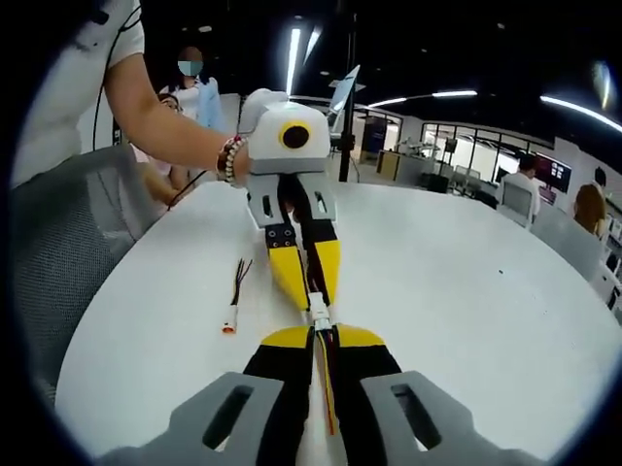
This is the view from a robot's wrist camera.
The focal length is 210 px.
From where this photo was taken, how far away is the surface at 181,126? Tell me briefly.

The z-distance from the camera to the surface at 181,126 is 223 millimetres.

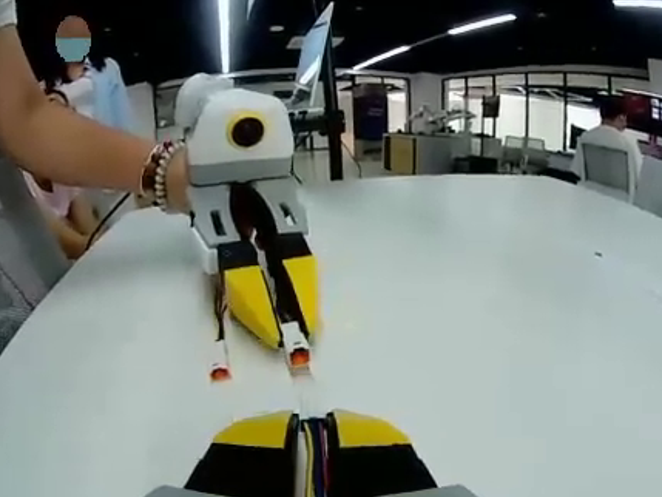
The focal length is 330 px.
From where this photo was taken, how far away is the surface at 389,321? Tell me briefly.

The z-distance from the camera to the surface at 389,321 is 196 millimetres.

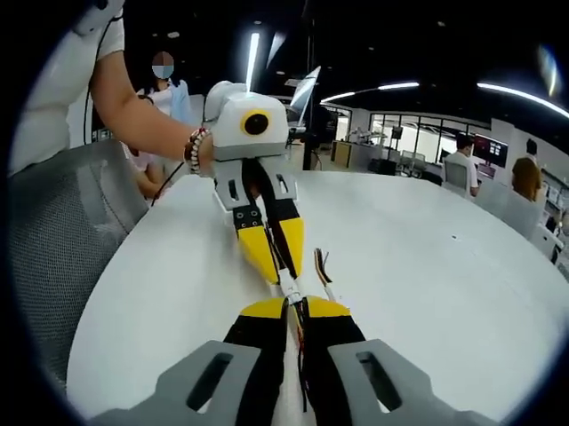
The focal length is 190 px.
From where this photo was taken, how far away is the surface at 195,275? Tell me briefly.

The z-distance from the camera to the surface at 195,275 is 172 millimetres.

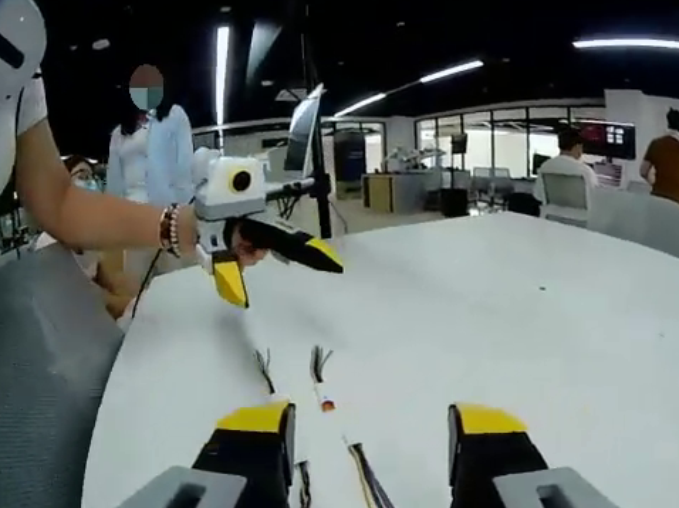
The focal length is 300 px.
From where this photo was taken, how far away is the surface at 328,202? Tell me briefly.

The z-distance from the camera to the surface at 328,202 is 912 millimetres.

